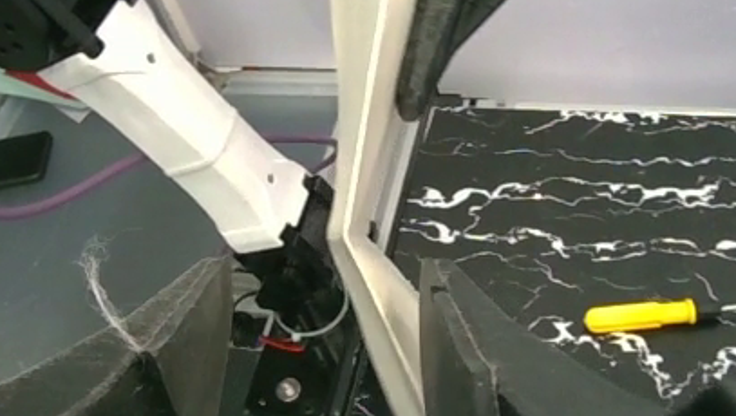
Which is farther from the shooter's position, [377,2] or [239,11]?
[239,11]

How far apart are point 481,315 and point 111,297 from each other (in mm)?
698

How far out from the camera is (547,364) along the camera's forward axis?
91 mm

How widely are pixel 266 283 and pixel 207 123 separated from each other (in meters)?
0.147

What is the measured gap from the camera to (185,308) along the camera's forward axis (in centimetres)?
11.1

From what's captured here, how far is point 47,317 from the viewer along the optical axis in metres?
0.753

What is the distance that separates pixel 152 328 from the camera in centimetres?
10.3

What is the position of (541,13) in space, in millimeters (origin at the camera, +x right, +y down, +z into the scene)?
(167, -188, 751)

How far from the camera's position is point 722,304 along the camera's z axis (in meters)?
0.619

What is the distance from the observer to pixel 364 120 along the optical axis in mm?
154

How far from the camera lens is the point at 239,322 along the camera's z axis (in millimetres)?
700

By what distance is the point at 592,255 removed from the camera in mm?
669

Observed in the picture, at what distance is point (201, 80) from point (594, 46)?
42.9 centimetres

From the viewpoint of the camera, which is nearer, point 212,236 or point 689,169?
point 689,169

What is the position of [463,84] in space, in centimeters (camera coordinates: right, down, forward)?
(10.2, -13.4, 84.3)

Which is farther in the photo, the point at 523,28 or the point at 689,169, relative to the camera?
the point at 523,28

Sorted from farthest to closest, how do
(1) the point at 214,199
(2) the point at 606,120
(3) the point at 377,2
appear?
(2) the point at 606,120, (1) the point at 214,199, (3) the point at 377,2

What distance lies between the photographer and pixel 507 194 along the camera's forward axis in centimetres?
72.8

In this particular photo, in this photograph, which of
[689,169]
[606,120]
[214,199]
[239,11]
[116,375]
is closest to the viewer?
[116,375]

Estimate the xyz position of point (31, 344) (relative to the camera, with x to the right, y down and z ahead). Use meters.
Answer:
(-0.317, 0.128, 0.737)

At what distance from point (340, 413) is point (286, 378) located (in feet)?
0.187

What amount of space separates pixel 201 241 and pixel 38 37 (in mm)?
377

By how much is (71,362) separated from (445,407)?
0.156ft
